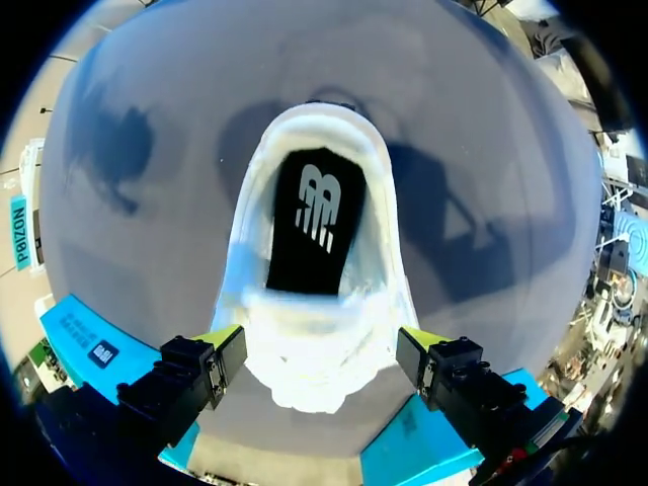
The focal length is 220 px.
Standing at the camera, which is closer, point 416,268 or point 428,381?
point 428,381

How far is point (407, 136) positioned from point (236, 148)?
0.160 m

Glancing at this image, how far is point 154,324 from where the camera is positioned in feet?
0.748

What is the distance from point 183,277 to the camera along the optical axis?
0.679 feet

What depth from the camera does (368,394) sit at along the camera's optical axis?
25.9 centimetres

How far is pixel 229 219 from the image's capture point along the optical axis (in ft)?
0.624

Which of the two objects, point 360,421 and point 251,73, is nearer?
point 251,73

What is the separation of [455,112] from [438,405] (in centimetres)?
24.7

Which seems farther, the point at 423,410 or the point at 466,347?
the point at 423,410

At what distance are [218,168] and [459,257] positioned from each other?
26.6 centimetres

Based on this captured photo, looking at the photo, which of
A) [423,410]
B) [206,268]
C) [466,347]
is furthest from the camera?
[423,410]

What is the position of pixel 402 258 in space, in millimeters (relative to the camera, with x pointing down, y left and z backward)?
(11, -79, -202)

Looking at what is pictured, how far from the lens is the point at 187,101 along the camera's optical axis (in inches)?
6.07

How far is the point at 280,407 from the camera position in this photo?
268mm

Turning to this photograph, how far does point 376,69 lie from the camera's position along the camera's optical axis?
0.492 ft

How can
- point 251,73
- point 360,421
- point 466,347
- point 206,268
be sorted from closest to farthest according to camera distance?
1. point 466,347
2. point 251,73
3. point 206,268
4. point 360,421

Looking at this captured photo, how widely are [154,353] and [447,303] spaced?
0.431 metres

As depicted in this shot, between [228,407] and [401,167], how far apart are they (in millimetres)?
443

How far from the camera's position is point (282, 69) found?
0.150 m

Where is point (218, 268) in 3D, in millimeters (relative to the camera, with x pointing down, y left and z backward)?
(22, 108, -204)

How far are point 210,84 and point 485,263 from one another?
371 mm

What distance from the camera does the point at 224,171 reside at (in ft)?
0.583

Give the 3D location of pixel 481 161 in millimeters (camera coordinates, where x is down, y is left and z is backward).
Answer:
(-95, -175, -173)
